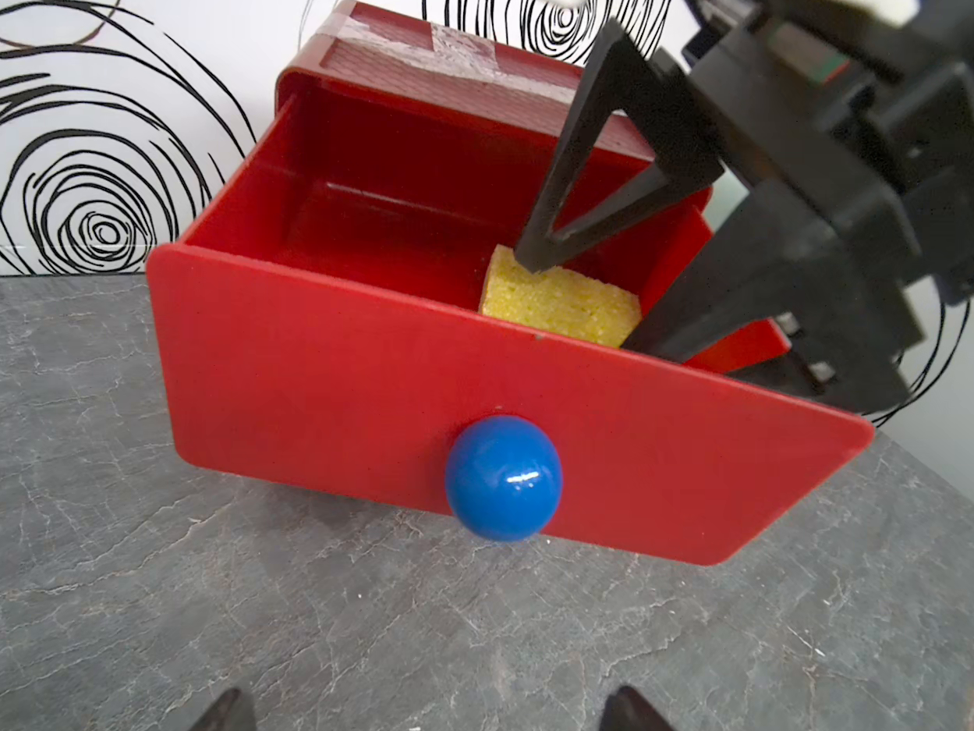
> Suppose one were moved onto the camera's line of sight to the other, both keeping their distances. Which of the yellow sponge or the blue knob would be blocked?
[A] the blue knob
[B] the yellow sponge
[B]
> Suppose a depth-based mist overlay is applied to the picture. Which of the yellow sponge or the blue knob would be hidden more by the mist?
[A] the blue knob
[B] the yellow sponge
[B]
